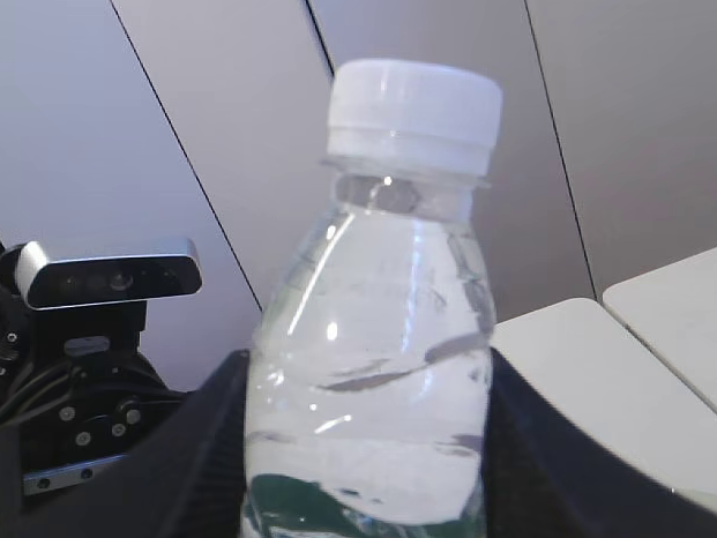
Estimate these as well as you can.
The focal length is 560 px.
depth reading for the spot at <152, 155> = 4 ft.
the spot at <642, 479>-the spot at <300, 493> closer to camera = The spot at <642, 479>.
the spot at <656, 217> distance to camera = 4 ft.
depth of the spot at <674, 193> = 4 ft.
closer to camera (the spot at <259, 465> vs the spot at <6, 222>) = The spot at <259, 465>.
